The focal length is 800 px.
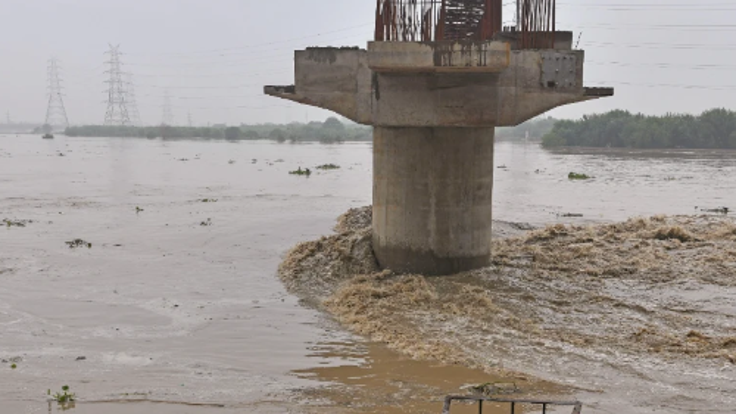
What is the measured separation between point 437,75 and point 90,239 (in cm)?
1209

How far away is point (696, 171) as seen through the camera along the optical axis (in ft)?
157

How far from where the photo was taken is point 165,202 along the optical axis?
3292 cm

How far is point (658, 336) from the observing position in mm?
11686

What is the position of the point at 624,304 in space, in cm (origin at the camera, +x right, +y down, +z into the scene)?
(446, 169, 1375)

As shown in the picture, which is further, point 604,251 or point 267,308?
point 604,251

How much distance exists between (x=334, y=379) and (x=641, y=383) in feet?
12.5

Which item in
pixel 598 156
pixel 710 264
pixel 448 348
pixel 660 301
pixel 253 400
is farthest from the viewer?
pixel 598 156

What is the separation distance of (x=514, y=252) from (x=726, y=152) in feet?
201

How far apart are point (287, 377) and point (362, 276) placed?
5.62 meters

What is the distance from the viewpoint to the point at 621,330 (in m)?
12.1

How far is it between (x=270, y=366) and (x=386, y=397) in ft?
6.95

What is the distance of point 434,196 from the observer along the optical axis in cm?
1517

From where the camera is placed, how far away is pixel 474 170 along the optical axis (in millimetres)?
15310

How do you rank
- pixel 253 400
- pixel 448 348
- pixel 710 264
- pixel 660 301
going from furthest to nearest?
pixel 710 264 > pixel 660 301 > pixel 448 348 > pixel 253 400

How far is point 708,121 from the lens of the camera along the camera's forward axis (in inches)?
3044

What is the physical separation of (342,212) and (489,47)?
50.9 feet

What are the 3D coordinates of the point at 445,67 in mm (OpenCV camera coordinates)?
(1337, -2407, 13879)

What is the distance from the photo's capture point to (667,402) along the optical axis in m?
9.02

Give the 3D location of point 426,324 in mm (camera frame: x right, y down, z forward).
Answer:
(927, 1872, 12673)

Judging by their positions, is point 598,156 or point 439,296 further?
point 598,156

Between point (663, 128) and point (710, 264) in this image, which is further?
point (663, 128)

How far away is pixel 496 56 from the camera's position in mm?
13805
